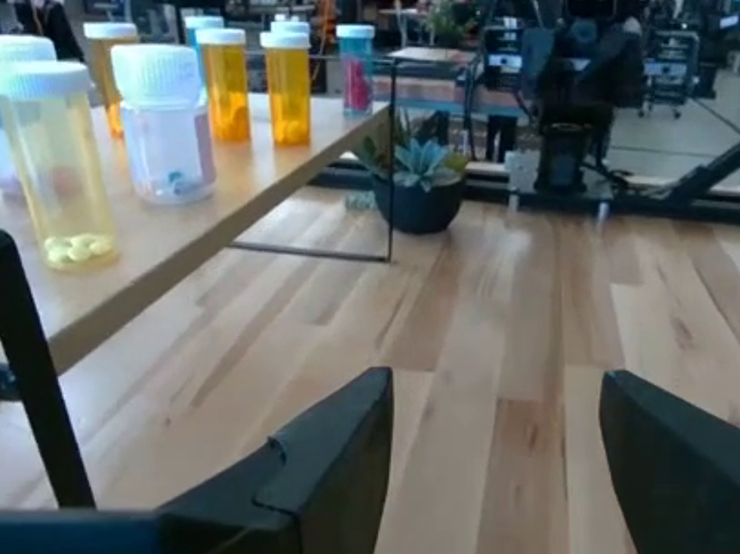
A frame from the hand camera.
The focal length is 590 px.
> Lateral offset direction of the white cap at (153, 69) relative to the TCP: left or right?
left
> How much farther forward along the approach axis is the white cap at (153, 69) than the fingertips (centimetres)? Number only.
14.4
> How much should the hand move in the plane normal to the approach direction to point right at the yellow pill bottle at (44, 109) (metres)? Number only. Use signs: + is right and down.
(-0.129, -0.048)
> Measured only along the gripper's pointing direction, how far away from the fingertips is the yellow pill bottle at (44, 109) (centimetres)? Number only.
8.0
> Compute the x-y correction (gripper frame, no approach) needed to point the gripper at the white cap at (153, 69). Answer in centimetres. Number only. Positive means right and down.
(-12.7, -6.0)
